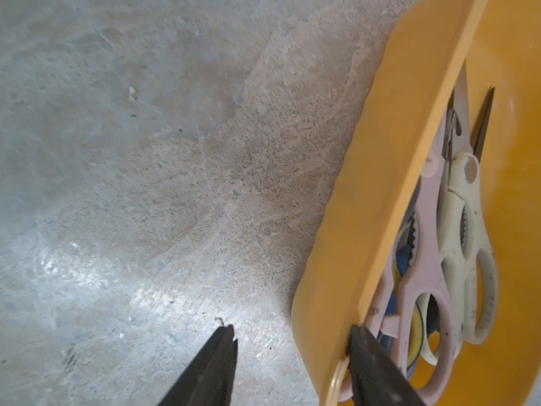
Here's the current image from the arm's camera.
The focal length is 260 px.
From the fingertips, the distance to the scissors at x=464, y=245 comes to 0.128 meters.
